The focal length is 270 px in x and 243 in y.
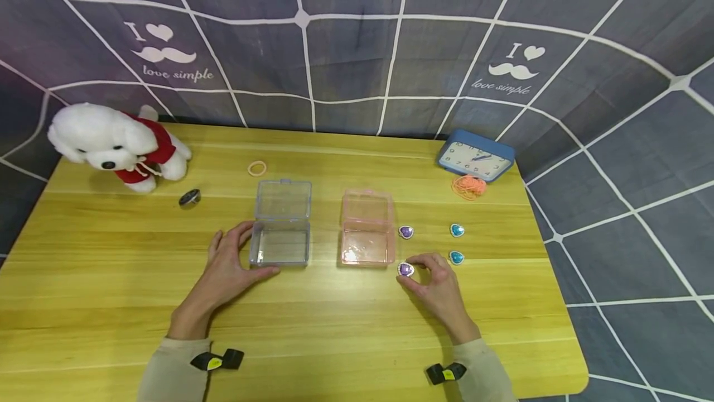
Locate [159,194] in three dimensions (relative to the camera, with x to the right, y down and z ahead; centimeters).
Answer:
(-38.6, -1.5, 50.9)

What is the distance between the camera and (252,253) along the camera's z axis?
494 mm

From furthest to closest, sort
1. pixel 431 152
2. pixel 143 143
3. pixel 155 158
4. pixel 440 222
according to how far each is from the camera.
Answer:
pixel 431 152, pixel 440 222, pixel 155 158, pixel 143 143

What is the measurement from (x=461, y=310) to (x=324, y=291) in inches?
9.26

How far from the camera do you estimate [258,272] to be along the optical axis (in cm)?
43.4

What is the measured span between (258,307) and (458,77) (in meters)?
0.609

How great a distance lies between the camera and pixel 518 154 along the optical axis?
0.680 m

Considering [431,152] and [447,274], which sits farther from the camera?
[431,152]

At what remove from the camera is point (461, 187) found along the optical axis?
2.021 feet

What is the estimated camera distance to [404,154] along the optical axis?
646 mm

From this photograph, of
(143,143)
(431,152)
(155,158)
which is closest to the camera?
(143,143)

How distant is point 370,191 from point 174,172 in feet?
1.253

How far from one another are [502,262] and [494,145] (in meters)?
0.273

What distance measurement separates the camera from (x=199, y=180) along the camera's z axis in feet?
1.766

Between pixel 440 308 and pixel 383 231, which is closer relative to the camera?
pixel 440 308

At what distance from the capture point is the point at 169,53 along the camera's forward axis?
1.438ft

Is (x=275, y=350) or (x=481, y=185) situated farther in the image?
(x=481, y=185)

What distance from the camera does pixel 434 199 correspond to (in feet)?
1.983

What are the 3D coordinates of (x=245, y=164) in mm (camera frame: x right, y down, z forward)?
(-248, -87, 568)

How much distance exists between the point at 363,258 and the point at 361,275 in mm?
37

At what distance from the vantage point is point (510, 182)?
0.661 m

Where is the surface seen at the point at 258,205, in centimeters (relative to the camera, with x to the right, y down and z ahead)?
(-19.3, 0.9, 49.6)

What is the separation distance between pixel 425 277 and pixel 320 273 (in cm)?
20.2
